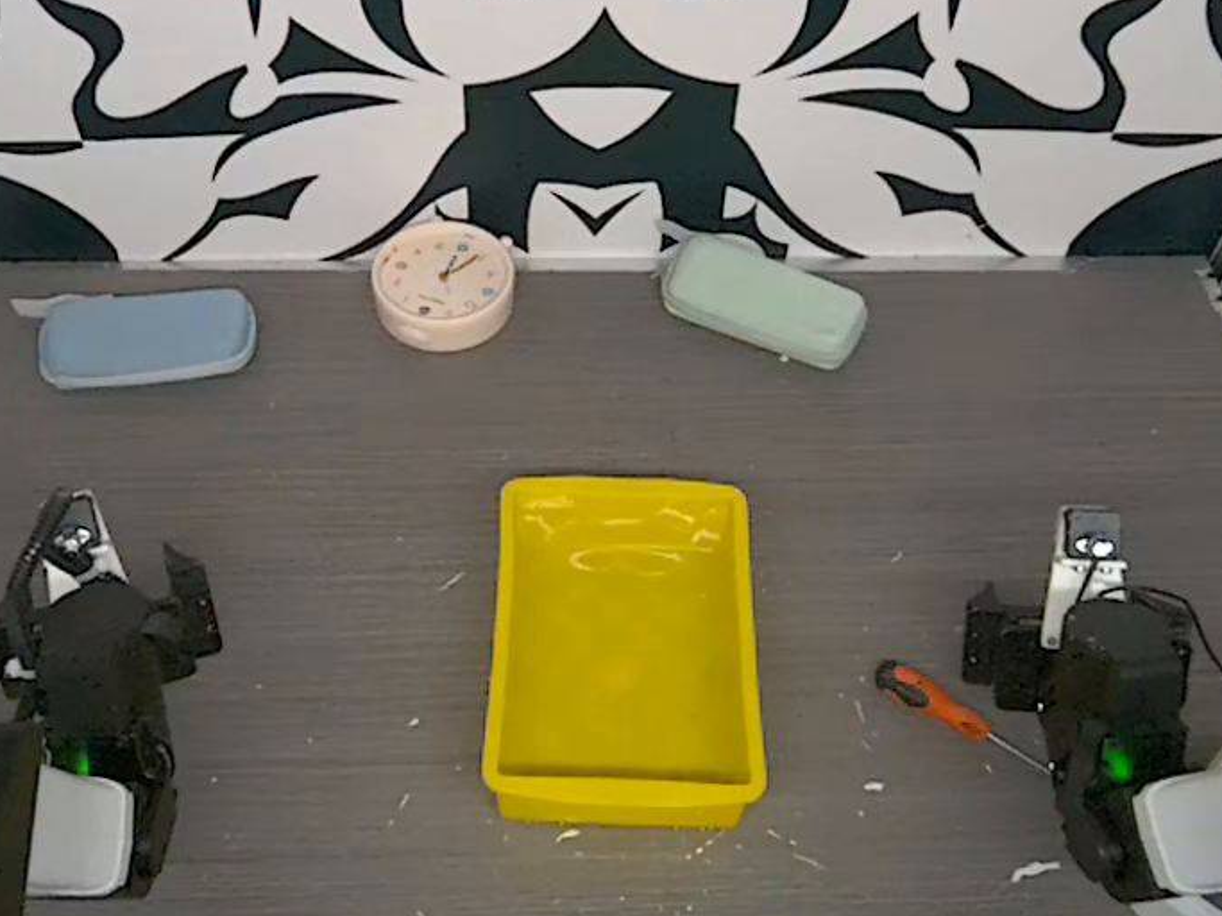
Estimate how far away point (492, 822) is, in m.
0.899
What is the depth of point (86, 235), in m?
1.253
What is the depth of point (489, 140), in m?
1.175
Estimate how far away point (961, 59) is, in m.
1.122
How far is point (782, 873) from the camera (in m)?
0.892
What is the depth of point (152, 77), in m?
1.134
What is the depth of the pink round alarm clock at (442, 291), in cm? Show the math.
Endpoints: (367, 291), (517, 291)
True size: about 13.1 cm
Size in the image = 517 - 367 = 150 px
Focal length: about 1360 px
Depth = focal length * true size / size in the image = 1360 * 13.1 / 150 = 118.8 cm
